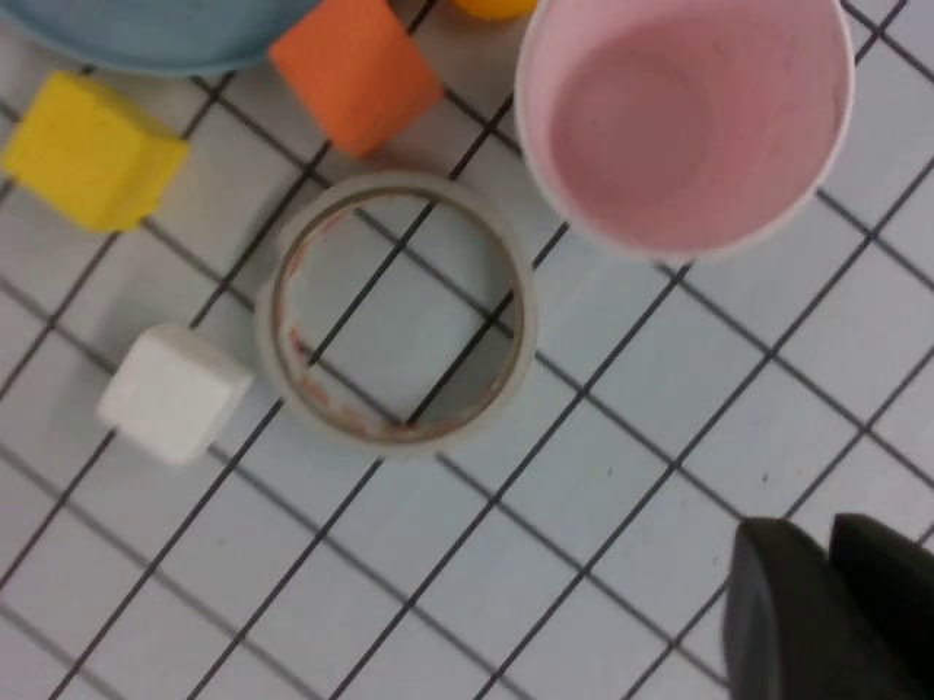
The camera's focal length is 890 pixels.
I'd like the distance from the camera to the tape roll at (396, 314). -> Estimated at 31.1 cm.
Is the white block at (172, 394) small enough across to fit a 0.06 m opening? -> Yes.
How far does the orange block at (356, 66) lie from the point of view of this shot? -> Around 27.4 cm.
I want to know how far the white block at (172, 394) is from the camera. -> Looks like 29.3 cm.
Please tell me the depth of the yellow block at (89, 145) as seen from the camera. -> It's roughly 28.1 cm from the lens.
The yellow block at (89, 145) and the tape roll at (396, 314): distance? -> 11.1 cm or so.
